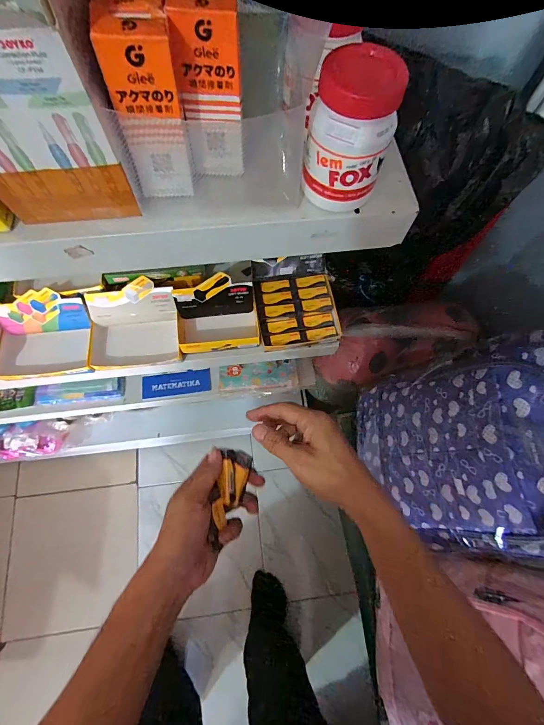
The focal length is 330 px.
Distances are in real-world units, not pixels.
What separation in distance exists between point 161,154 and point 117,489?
1182 mm

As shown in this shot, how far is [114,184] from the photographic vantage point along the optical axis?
0.23m

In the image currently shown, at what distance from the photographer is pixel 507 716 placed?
0.27 m

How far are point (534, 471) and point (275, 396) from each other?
0.49 meters

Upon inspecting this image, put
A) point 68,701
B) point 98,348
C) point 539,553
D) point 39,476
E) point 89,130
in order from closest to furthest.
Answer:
point 89,130, point 68,701, point 539,553, point 98,348, point 39,476

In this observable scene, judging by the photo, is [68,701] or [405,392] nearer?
[68,701]

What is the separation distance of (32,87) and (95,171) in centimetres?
5.1

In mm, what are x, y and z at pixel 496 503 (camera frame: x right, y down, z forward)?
(284, 179, 416)

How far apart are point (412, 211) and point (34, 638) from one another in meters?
1.46

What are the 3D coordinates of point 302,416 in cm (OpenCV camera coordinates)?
(3.3, 5.8, 35.4)

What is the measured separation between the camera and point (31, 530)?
43.10 inches

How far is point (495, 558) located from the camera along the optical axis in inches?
17.29

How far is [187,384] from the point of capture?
2.563 feet

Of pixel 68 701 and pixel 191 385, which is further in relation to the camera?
pixel 191 385

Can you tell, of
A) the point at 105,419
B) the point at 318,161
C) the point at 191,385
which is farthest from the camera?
the point at 105,419

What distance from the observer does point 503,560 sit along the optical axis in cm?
42.8

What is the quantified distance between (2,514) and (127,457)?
407mm

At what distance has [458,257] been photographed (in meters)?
0.63

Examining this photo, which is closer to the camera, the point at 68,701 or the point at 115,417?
the point at 68,701

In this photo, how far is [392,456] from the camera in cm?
55.8

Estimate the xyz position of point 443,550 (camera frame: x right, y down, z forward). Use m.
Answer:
(0.264, 0.289, 0.506)

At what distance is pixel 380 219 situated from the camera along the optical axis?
0.895 ft

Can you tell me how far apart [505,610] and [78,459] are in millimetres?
1248
